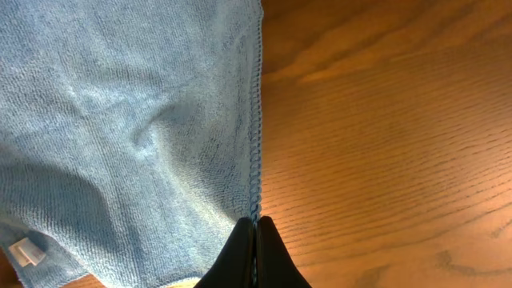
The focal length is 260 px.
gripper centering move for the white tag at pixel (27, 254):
Left by 19.0 cm, down by 10.4 cm
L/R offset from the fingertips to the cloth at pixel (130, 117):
Left by 9.7 cm
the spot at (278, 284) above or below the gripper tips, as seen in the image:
Below
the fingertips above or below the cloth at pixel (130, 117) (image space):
Below
